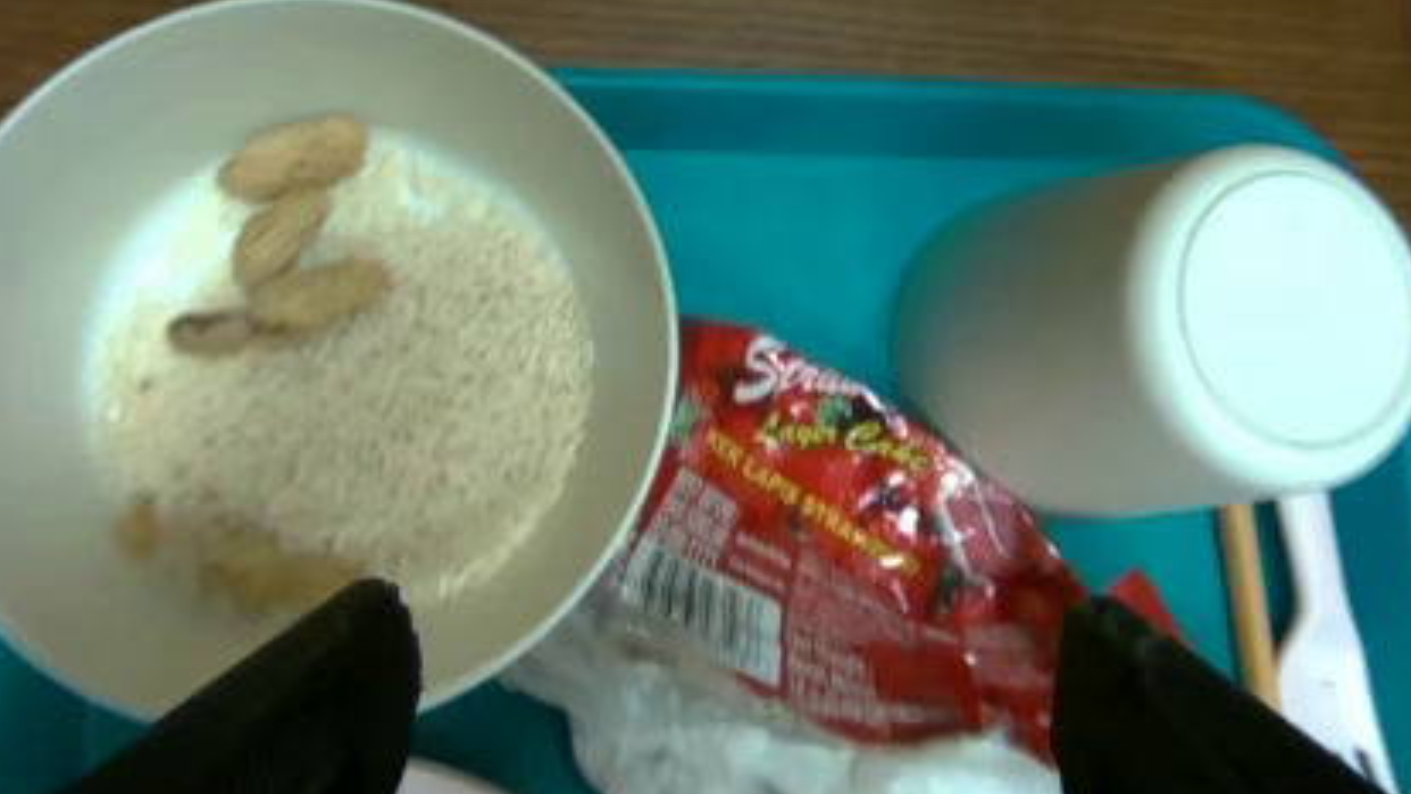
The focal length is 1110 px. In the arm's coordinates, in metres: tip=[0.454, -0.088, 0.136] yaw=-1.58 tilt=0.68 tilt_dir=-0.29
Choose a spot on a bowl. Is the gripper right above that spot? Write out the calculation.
Bowl: pixel (264, 59)
Where the gripper would land: (605, 556)
Offset right in the image ≈ -0.064 m
Offset up in the image ≈ 0.085 m
Image right, in the arm's axes = (cos(yaw), sin(yaw)) = (cos(-1.58), sin(-1.58)) = (-0.009, -1.000)
Image up, in the arm's axes = (-sin(yaw), cos(yaw)) = (1.000, -0.009)
Move = offset right · image right + offset up · image up = -0.064 · (-0.009, -1.000) + 0.085 · (1.000, -0.009) = (0.086, 0.063) m
New position = tip + move = (0.454, -0.088) + (0.086, 0.063) = (0.540, -0.025) m
Distance to move = √(0.086² + 0.063²) = 0.107 m
Lined up (within 0.02 m)? 0.107 ≥ 0.02, so no
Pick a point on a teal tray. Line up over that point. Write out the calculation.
Teal tray: pixel (809, 175)
Where the gripper would land: (605, 556)
Offset right in the image ≈ 0.048 m
Offset up in the image ≈ 0.079 m
Image right, in the arm's axes = (cos(yaw), sin(yaw)) = (cos(-1.58), sin(-1.58)) = (-0.009, -1.000)
Image up, in the arm's axes = (-sin(yaw), cos(yaw)) = (1.000, -0.009)
Move = offset right · image right + offset up · image up = 0.048 · (-0.009, -1.000) + 0.079 · (1.000, -0.009) = (0.079, -0.049) m
New position = tip + move = (0.454, -0.088) + (0.079, -0.049) = (0.533, -0.137) m
Distance to move = √(0.079² + (-0.049)²) = 0.093 m
Already lined up (within 0.02 m)? 0.093 ≥ 0.02, so no
